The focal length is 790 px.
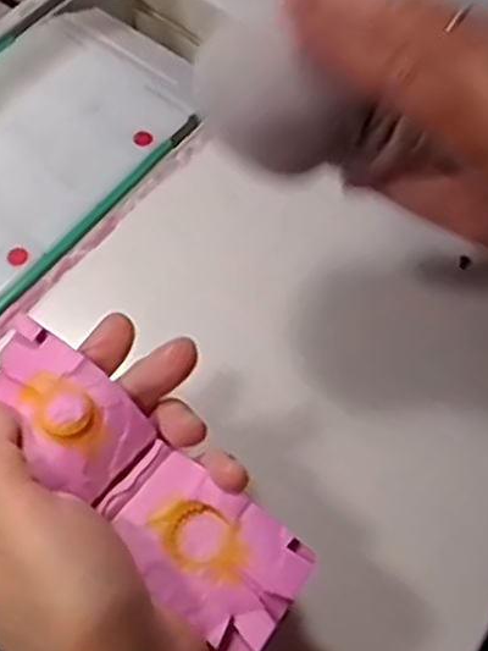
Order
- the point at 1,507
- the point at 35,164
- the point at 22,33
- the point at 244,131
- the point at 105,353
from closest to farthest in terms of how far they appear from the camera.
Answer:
the point at 1,507 < the point at 244,131 < the point at 105,353 < the point at 35,164 < the point at 22,33

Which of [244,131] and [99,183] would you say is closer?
[244,131]

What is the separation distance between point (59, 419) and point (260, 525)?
3.11 inches

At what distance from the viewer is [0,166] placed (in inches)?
16.16

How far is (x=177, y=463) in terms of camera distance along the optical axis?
11.51 inches

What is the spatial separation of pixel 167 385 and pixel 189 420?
0.016 metres

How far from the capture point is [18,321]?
29.7 centimetres

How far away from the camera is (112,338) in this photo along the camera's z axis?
0.305 meters

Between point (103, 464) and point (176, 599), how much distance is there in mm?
52

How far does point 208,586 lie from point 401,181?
0.525 feet

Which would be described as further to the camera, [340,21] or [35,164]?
[35,164]

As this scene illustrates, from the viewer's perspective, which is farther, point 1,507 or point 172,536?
point 172,536

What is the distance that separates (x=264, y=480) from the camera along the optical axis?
35.7 centimetres

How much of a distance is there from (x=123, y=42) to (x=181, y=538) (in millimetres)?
312

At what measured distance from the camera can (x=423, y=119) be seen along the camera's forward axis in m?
0.258

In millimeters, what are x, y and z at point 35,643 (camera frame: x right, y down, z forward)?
(-59, 89, 233)

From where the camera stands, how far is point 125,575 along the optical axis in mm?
244

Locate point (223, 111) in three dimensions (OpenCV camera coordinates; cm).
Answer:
(-0.7, -7.4, 26.9)

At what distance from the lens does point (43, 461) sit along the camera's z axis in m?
0.276

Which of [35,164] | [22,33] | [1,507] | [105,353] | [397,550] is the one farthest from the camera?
[22,33]

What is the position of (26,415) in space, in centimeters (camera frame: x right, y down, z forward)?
(-7.7, 3.2, 28.5)

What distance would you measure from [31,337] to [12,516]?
75 mm

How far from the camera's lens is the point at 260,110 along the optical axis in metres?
0.267
